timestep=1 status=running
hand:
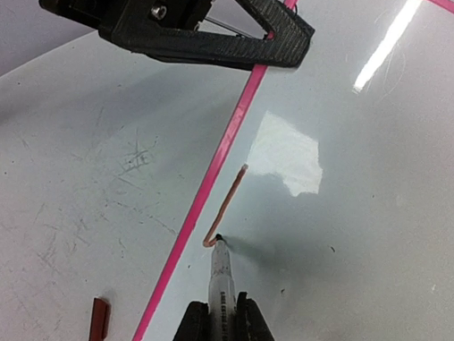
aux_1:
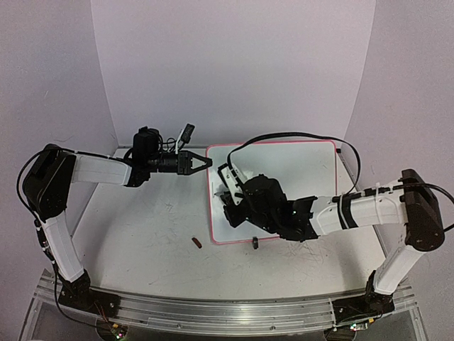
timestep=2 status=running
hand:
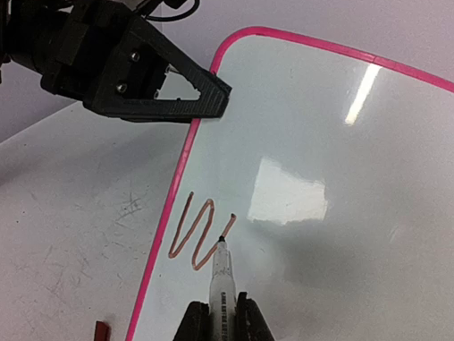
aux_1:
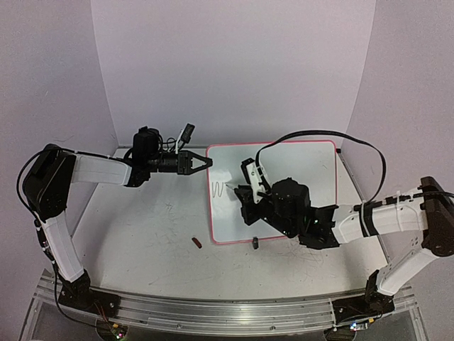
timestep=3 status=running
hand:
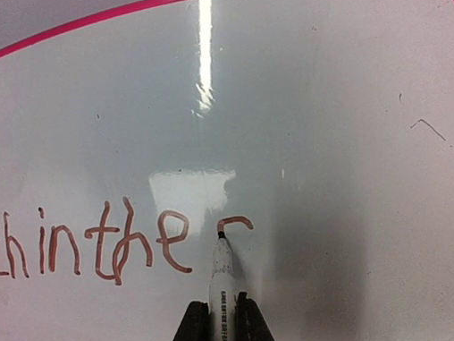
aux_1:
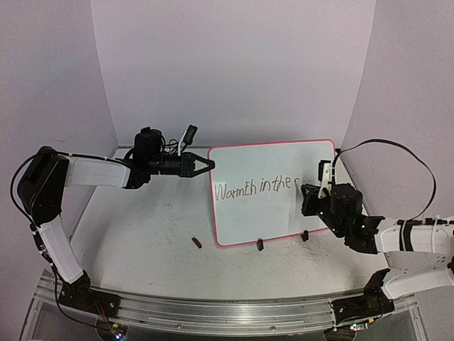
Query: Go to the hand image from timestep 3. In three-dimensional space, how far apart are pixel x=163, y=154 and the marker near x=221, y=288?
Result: 7.8 cm.
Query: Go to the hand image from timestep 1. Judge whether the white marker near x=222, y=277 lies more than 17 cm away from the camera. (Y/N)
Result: N.
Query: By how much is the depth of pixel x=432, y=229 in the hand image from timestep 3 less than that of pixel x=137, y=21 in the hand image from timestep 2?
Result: 3.4 cm.
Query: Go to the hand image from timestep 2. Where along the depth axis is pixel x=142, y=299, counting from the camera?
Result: 20.0 cm.
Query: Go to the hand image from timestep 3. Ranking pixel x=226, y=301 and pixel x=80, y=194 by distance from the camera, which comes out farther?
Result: Pixel x=80, y=194.
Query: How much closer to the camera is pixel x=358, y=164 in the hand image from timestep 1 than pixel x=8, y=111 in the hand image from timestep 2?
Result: 39.5 cm.
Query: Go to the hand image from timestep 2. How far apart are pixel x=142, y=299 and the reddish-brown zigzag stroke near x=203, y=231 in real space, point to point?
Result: 7.1 cm.
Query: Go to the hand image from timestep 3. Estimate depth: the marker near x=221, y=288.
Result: 9.1 cm.
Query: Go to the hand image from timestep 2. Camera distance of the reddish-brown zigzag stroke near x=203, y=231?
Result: 18.7 cm.
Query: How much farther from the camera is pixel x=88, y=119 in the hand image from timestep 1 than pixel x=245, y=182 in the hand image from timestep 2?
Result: 22.0 cm.
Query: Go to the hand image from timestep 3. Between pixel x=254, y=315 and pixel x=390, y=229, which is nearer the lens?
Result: Pixel x=254, y=315.
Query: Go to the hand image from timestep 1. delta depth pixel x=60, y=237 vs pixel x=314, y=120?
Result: 15.7 cm.
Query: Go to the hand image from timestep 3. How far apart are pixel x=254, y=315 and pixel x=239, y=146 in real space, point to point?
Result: 8.3 cm.
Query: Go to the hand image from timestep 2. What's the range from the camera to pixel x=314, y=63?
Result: 16.5 cm.
